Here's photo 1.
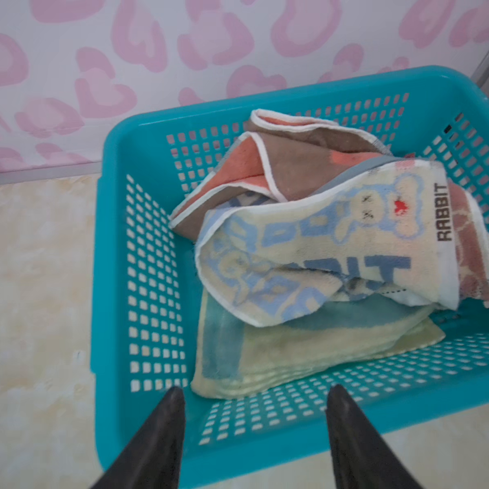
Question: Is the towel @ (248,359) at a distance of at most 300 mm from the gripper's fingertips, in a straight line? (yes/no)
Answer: Yes

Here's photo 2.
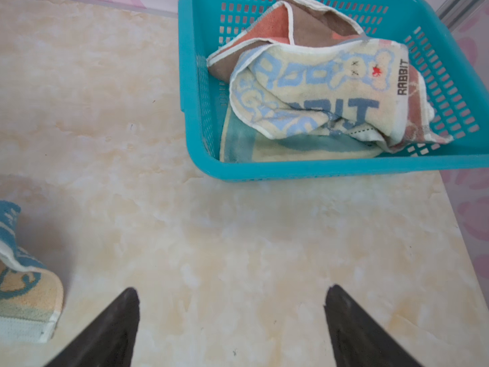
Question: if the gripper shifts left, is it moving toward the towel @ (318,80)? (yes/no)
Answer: No

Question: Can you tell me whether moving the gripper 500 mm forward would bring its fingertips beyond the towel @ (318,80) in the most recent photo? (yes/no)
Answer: Yes

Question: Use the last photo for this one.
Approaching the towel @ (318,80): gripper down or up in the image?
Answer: Up

